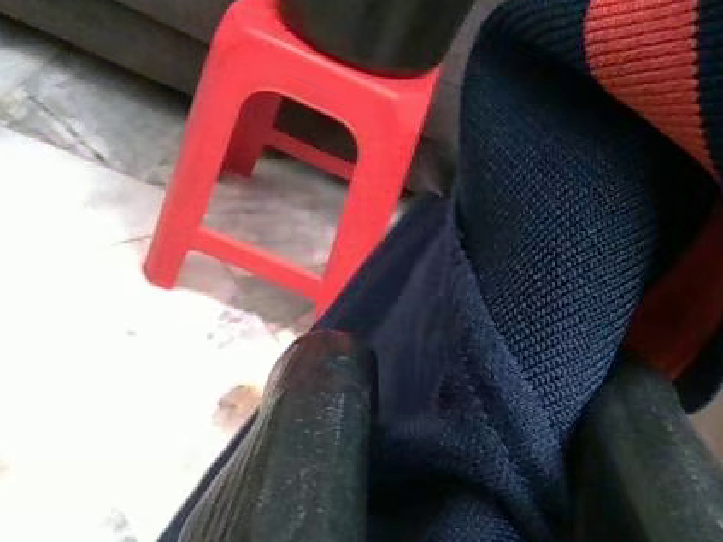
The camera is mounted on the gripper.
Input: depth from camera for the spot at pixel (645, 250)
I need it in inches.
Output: 2.9 in
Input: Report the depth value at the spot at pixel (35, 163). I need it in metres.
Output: 1.161 m
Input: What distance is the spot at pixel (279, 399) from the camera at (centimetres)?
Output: 7.4 cm
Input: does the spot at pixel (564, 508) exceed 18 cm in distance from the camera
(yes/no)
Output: no
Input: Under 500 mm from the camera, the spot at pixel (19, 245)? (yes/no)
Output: no
